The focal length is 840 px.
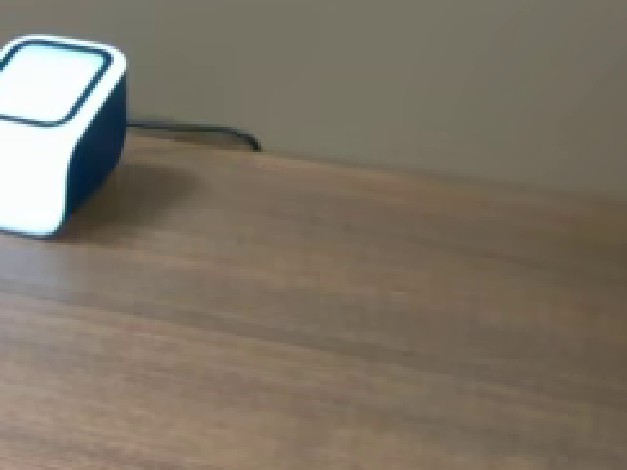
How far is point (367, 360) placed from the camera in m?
0.424

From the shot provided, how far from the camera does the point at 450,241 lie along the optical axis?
0.535m

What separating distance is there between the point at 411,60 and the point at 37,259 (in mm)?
286

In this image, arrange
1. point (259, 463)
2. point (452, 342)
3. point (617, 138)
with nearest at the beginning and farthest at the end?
point (259, 463) < point (452, 342) < point (617, 138)

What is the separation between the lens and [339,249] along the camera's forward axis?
0.517m

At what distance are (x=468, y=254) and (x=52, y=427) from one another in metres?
0.271

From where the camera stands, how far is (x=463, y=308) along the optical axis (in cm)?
47.1

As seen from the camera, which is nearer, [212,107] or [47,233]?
[47,233]

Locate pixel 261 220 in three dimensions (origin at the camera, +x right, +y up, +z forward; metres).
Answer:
(-0.033, 0.010, 0.539)

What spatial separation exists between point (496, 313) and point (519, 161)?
18.1 centimetres

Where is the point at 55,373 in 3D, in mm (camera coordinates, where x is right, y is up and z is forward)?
(-120, -64, 395)

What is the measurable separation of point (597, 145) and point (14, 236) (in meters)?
0.400

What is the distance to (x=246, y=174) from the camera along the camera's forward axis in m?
0.598

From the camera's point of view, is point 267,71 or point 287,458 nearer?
point 287,458

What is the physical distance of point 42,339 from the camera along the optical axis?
1.363 ft

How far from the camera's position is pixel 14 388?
384mm

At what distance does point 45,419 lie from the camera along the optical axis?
1.211 feet

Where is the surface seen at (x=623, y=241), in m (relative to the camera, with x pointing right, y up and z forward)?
(0.205, -0.004, 0.554)

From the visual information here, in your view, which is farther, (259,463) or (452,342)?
(452,342)

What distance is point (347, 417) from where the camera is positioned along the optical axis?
1.268ft

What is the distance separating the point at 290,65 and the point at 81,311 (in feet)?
0.829

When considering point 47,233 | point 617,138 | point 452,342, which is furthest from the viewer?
point 617,138

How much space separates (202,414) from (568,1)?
0.366 m
